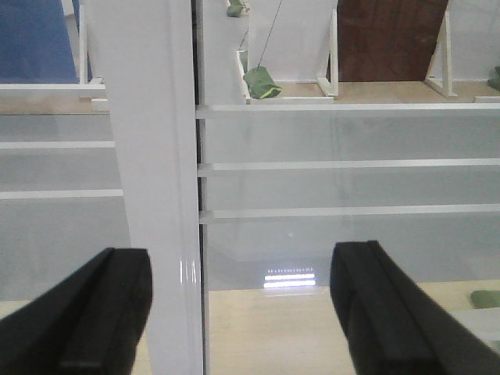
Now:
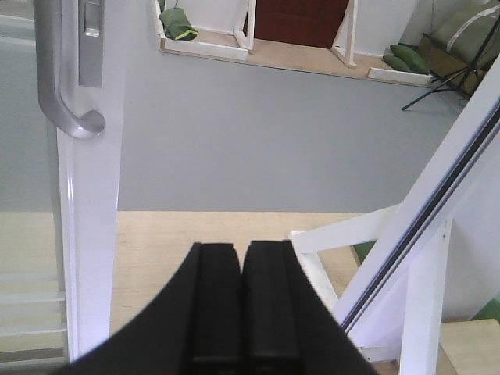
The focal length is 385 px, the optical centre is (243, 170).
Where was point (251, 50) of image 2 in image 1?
[337, 96]
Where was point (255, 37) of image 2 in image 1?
[340, 81]
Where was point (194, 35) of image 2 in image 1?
[278, 91]
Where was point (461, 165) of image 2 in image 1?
out of view
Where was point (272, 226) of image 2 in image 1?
hidden
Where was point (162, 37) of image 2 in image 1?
[247, 98]
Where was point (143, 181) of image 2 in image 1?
[241, 255]
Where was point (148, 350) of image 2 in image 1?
on the gripper
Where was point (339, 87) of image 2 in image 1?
[441, 123]
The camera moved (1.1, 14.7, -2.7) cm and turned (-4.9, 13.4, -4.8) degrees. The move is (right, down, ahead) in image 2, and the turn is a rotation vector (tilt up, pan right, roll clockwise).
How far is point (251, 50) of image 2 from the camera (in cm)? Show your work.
Match in image 1: (337, 96)
Lens distortion: small
Without the rotation = (337, 96) rotated by (4.9, -13.4, 4.8) degrees = (253, 68)
Shift in y = 68 - 50 = 18 px
Pixels from centre = 68 - 170 = -102 px
Depth = (focal length × move down - pixels from centre × move ahead) / shift = (385 × 14.7 - (-102) × (-2.7)) / 18 = (5659.5 - 275.4) / 18 = 5384.1 / 18 = 299.1 cm
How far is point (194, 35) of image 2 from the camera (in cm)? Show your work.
Match in image 1: (278, 91)
Lens distortion: small
Without the rotation = (278, 91) rotated by (4.9, -13.4, 4.8) degrees = (195, 55)
Shift in y = 55 - 35 = 20 px
Pixels from centre = 55 - 170 = -115 px
Depth = (focal length × move down - pixels from centre × move ahead) / shift = (385 × 14.7 - (-115) × (-2.7)) / 20 = (5659.5 - 310.5) / 20 = 5349 / 20 = 267.4 cm
